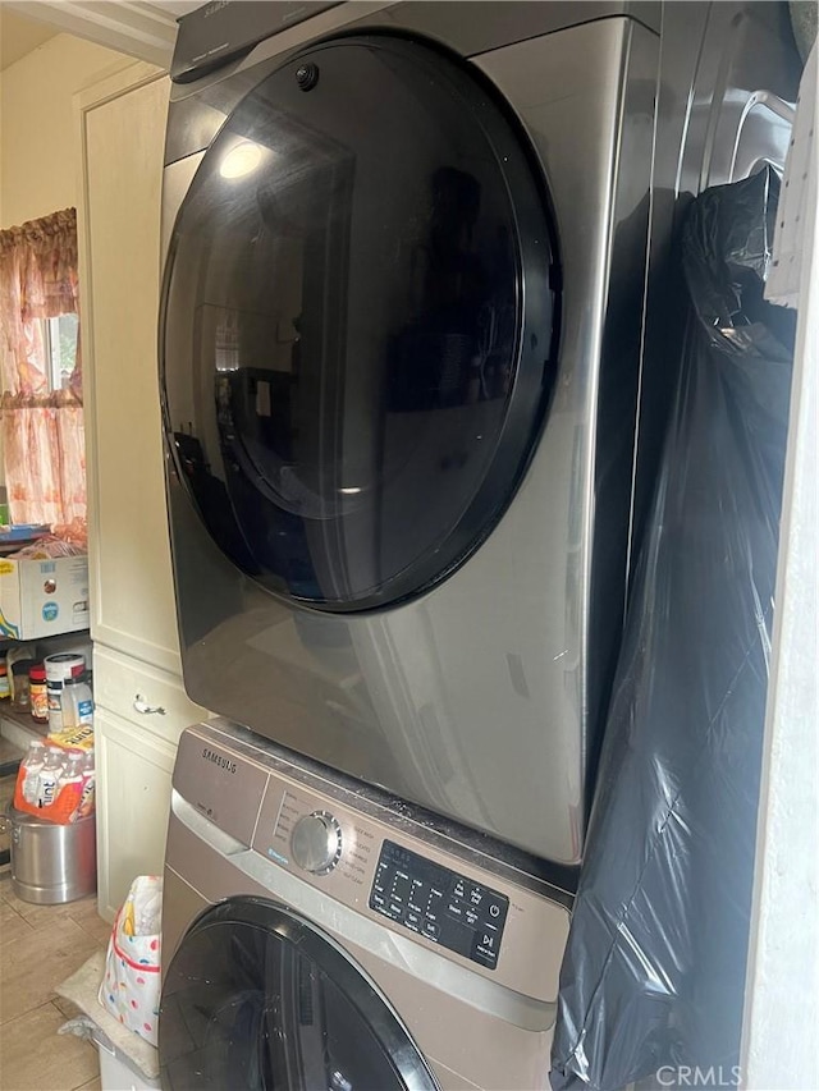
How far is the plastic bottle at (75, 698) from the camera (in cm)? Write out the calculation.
Endpoints: (77, 676), (78, 728)
Physical size ≈ 14.9 cm
Size in pixels = √((78 − 77)² + (728 − 676)²) = 52 px
Focal length ≈ 820 px
Distance from the camera = focal length × physical size / size in pixels = 820 × 14.9 / 52 = 235.0 cm
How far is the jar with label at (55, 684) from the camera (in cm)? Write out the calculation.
Endpoints: (53, 654), (58, 731)
Physical size ≈ 22.3 cm
Size in pixels = √((58 − 53)² + (731 − 654)²) = 77 px
Distance from the camera = focal length × physical size / size in pixels = 820 × 22.3 / 77 = 237.5 cm
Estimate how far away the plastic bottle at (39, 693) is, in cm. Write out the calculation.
Endpoints: (37, 663), (39, 723)
Physical size ≈ 18.6 cm
Size in pixels = √((39 − 37)² + (723 − 663)²) = 60 px
Distance from the camera = focal length × physical size / size in pixels = 820 × 18.6 / 60 = 254.2 cm
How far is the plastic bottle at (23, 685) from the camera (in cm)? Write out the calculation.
Endpoints: (24, 658), (20, 712)
Physical size ≈ 18.8 cm
Size in pixels = √((24 − 20)² + (712 − 658)²) = 54 px
Distance from the camera = focal length × physical size / size in pixels = 820 × 18.8 / 54 = 285.5 cm
